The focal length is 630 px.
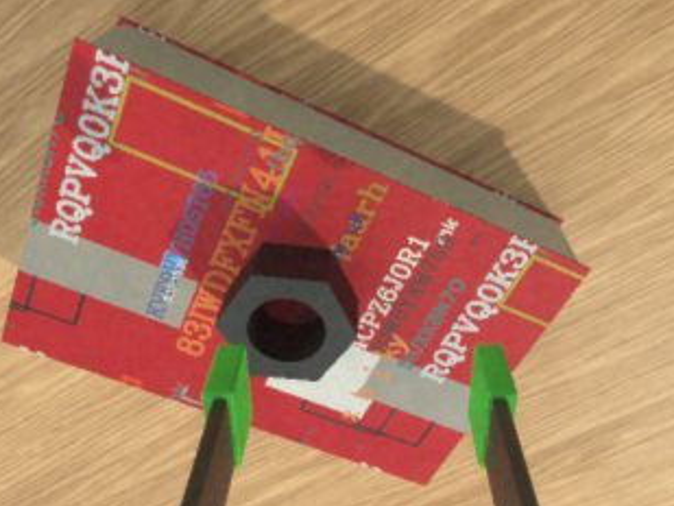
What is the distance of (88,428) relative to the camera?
0.984ft

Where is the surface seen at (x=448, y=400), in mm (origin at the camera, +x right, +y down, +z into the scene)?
(42, 55, 233)

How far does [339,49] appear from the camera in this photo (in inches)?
8.11

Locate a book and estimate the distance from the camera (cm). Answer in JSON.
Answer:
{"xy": [236, 179], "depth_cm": 19.3}

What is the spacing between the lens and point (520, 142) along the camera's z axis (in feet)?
0.72

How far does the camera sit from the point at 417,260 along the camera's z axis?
204 mm

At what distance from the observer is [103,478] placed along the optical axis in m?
0.32

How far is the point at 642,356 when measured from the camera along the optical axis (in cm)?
26.3

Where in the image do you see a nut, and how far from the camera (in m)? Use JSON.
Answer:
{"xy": [291, 339], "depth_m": 0.212}

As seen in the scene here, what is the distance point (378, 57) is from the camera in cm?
20.7

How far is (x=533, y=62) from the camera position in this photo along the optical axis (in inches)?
8.04

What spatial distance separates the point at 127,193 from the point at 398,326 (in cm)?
9.8

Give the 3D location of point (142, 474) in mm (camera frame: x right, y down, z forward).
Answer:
(-94, 108, 314)
